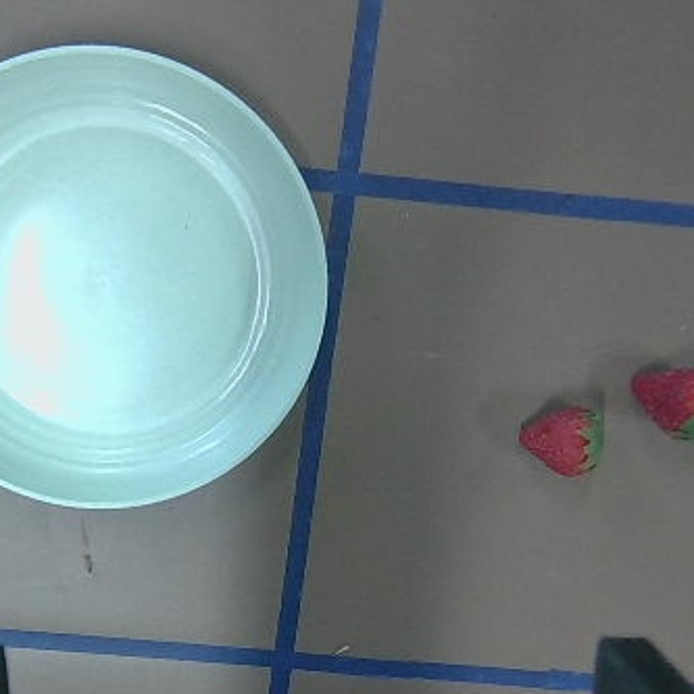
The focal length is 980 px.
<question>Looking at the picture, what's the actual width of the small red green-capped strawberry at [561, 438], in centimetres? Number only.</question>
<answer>3.6</answer>
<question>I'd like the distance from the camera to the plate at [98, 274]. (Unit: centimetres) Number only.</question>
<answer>43.6</answer>
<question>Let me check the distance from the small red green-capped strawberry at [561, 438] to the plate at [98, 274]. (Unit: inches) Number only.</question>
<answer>8.7</answer>
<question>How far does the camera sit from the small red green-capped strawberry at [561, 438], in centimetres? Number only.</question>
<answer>44.0</answer>
